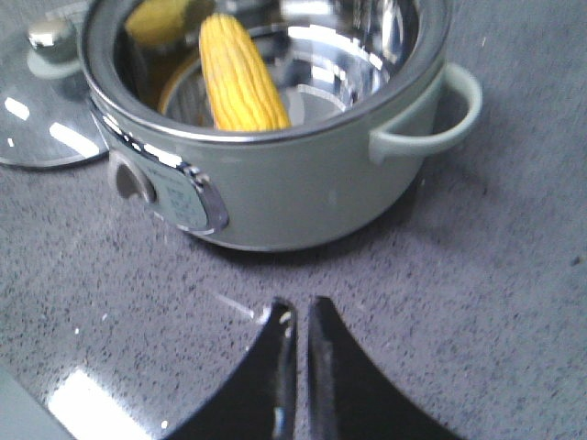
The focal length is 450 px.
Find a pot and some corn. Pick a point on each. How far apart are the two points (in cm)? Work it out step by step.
Pot: pixel (303, 183), depth ≈ 24.7 cm
Corn: pixel (237, 77), depth ≈ 29.6 cm
Difference across the image ≈ 8.4 cm
Depth difference = 29.6 − 24.7 = 4.9 cm
Straight-line distance = √(difference across the image² + depth difference²) = √(8.4² + 4.9²) = 9.7 cm
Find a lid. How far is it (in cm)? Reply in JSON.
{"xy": [41, 102], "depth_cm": 44.6}
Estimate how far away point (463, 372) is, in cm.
28.4
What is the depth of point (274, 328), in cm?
9.6
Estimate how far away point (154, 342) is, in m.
0.307
